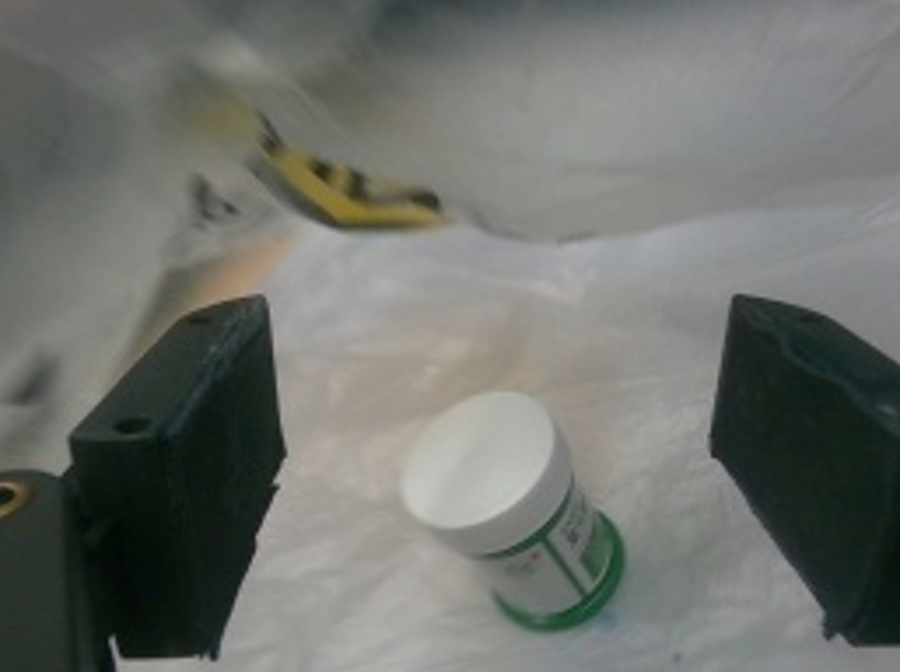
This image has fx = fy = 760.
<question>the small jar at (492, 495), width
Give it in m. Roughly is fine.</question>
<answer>I'd put it at 0.03 meters.</answer>
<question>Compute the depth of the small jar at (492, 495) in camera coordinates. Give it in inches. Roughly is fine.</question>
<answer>7 inches, roughly.</answer>
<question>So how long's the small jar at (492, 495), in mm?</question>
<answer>Estimated 65 millimeters.</answer>
